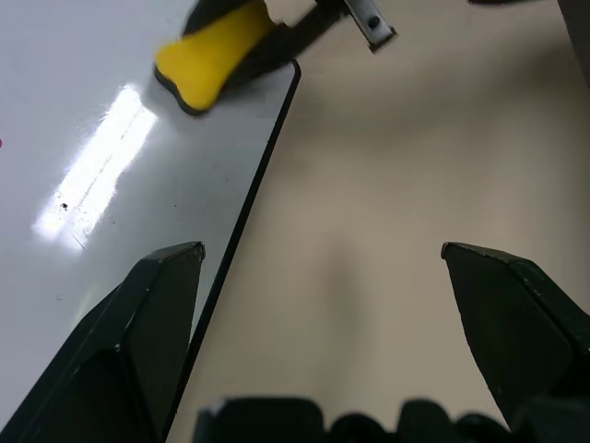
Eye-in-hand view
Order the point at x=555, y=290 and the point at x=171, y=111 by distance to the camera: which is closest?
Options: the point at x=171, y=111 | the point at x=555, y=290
the point at x=555, y=290
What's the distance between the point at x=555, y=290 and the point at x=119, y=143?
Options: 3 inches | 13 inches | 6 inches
6 inches
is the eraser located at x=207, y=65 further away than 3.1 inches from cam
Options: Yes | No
Yes
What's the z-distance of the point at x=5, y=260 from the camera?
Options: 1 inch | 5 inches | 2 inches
5 inches
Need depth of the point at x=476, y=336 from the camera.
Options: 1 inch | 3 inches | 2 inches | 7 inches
3 inches
